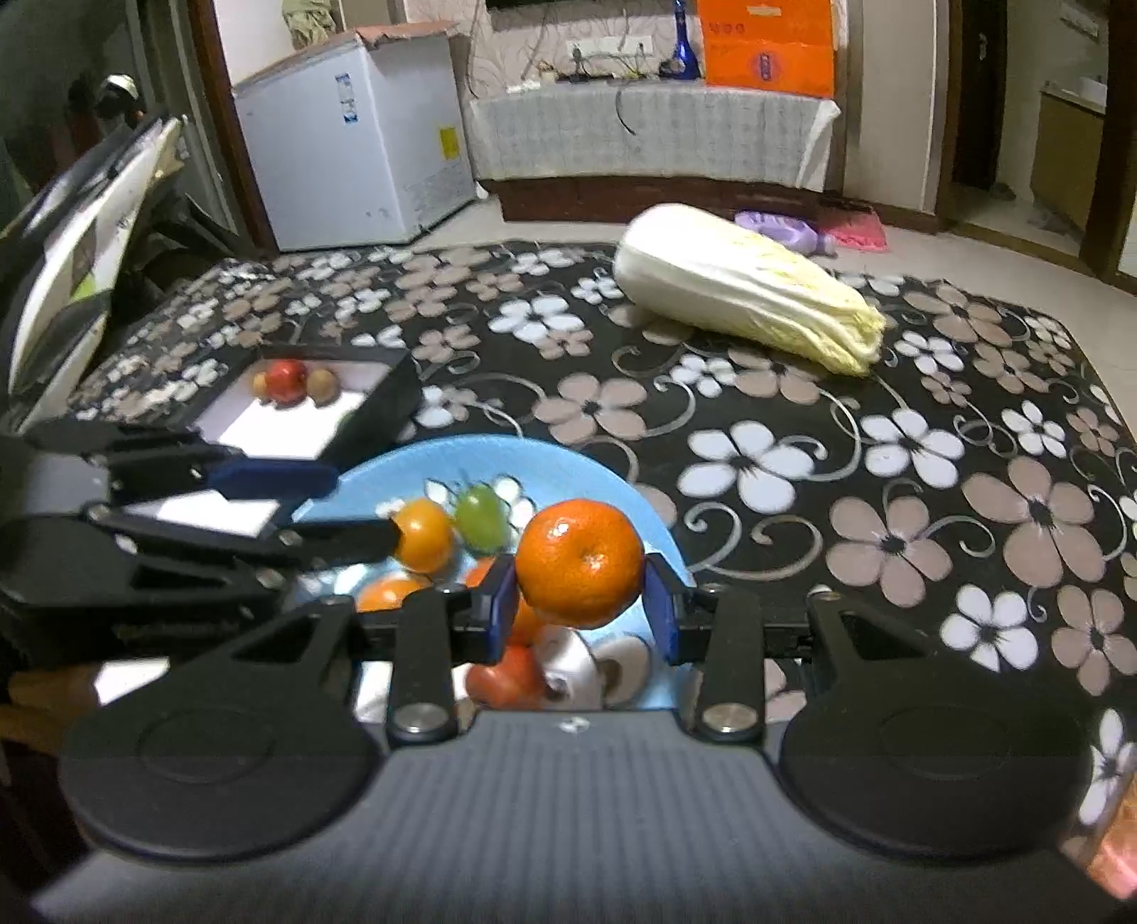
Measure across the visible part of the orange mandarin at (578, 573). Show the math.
Real span ≈ 3.4 cm
Edge pixels: (576, 628), (583, 499)
Span in the image = √((583 − 576)² + (628 − 499)²) = 129 px
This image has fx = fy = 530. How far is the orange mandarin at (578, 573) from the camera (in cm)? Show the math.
Distance from the camera = focal length × real span ÷ span in the image = 530 × 3.4 ÷ 129 = 14.0 cm
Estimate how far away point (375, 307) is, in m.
0.484
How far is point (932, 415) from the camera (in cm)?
29.0
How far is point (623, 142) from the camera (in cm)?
152.0
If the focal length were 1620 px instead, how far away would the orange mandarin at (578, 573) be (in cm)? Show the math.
Distance from the camera = focal length × real span ÷ span in the image = 1620 × 3.4 ÷ 129 = 42.7 cm
